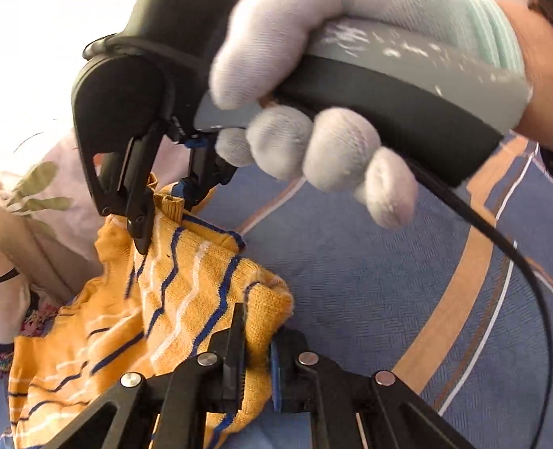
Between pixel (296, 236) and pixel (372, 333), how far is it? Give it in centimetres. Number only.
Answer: 11.3
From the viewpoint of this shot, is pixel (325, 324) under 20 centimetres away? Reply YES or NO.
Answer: YES
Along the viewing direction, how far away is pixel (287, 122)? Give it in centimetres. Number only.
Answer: 6.7
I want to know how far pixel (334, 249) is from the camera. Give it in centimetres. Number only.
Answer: 19.9
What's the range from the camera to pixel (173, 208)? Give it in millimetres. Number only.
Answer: 156
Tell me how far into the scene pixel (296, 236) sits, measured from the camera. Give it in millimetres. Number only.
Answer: 225
